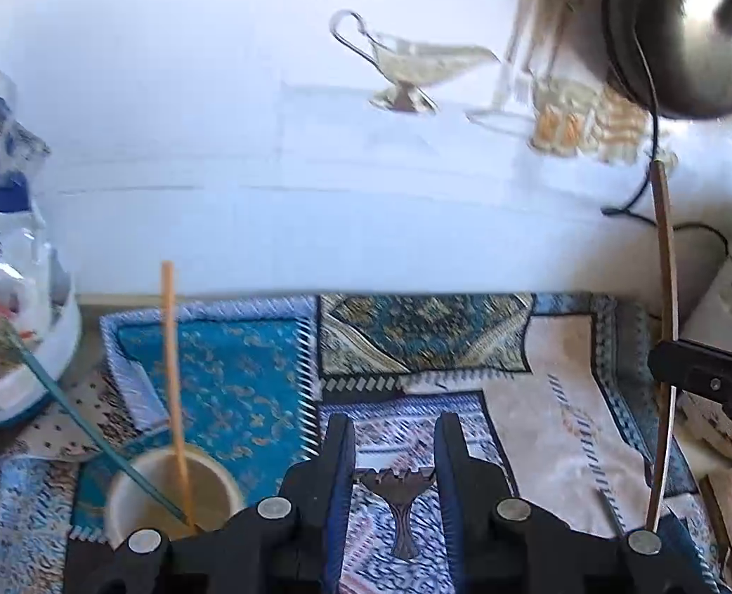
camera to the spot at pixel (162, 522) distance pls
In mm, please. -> 240
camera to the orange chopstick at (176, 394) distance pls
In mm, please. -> 248
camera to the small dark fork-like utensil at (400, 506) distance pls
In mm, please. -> 333
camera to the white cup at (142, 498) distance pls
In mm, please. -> 234
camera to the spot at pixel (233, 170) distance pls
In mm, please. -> 355
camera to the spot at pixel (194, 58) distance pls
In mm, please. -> 285
